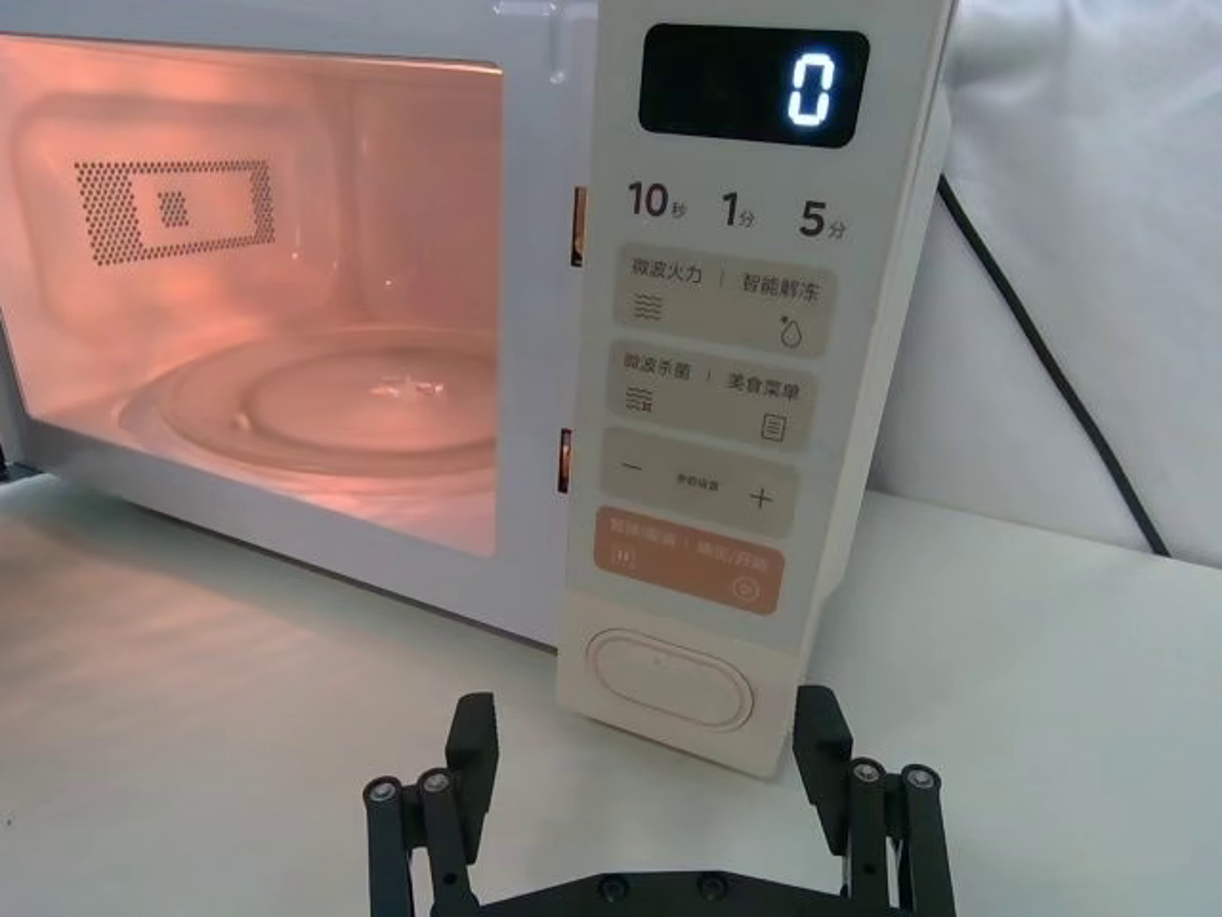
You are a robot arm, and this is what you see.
Q: What is the length of the button at its widest or tallest, whichever is longer? Tell me briefly.
A: The overall length of the button works out to 0.058 m.
